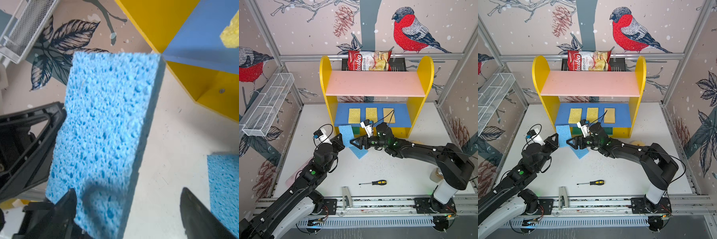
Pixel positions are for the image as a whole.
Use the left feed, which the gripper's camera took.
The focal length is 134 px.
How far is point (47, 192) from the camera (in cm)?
11.9
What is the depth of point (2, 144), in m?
0.117
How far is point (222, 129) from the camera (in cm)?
23.4
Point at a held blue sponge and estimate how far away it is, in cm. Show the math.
Position in the image: (103, 134)
Edges: (81, 227), (121, 53)
Span in pixels = sqrt((121 - 81)^2 + (227 - 53)^2) = 179 px
True span ≈ 12.4 cm
Depth = focal length * true span / span in pixels = 134 * 12.4 / 179 = 9.3 cm
